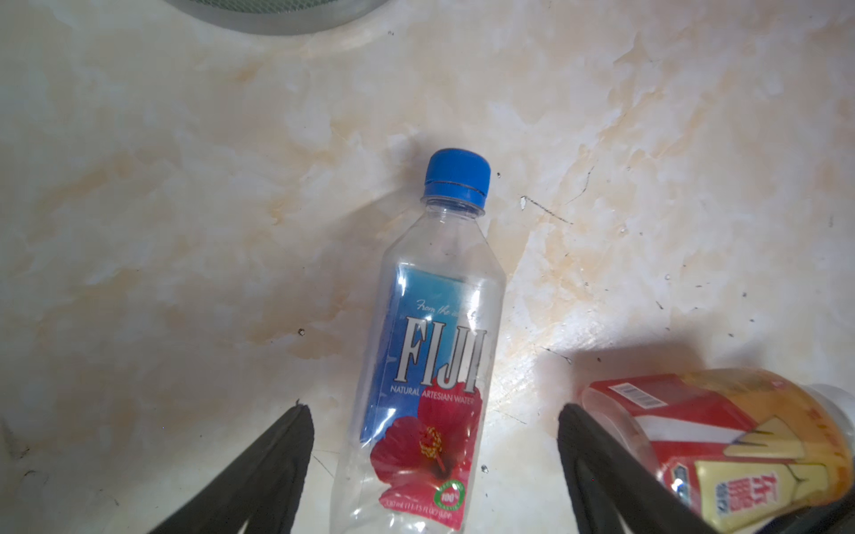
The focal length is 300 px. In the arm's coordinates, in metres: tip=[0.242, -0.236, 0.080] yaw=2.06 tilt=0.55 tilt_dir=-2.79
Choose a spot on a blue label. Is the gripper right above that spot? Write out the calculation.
Blue label: pixel (432, 347)
Where the gripper would land: (425, 399)
Offset right in the picture: about 0.002 m
Offset up in the picture: about 0.018 m
Picture right, in the arm's axes = (cos(yaw), sin(yaw)) = (cos(2.06), sin(2.06)) = (-0.470, 0.883)
Picture up, in the arm's axes = (-sin(yaw), cos(yaw)) = (-0.883, -0.470)
Move = offset right * picture right + offset up * picture up = 0.002 * (-0.470, 0.883) + 0.018 * (-0.883, -0.470) = (-0.017, -0.007) m
Target = tip + move = (0.242, -0.236) + (-0.017, -0.007) = (0.225, -0.243) m
Length of the move = sqrt((-0.017)^2 + (-0.007)^2) = 0.018 m
Lined up (within 0.02 m)? 0.018 < 0.02, so yes
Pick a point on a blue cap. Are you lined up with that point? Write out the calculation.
Blue cap: pixel (458, 169)
Where the gripper would land: (425, 399)
Offset right in the picture: about 0.015 m
Offset up in the picture: about 0.088 m
Picture right, in the arm's axes = (cos(yaw), sin(yaw)) = (cos(2.06), sin(2.06)) = (-0.470, 0.883)
Picture up, in the arm's axes = (-sin(yaw), cos(yaw)) = (-0.883, -0.470)
Move = offset right * picture right + offset up * picture up = 0.015 * (-0.470, 0.883) + 0.088 * (-0.883, -0.470) = (-0.085, -0.028) m
Target = tip + move = (0.242, -0.236) + (-0.085, -0.028) = (0.157, -0.264) m
Length of the move = sqrt((-0.085)^2 + (-0.028)^2) = 0.089 m
Lined up (within 0.02 m)? 0.089 >= 0.02, so no
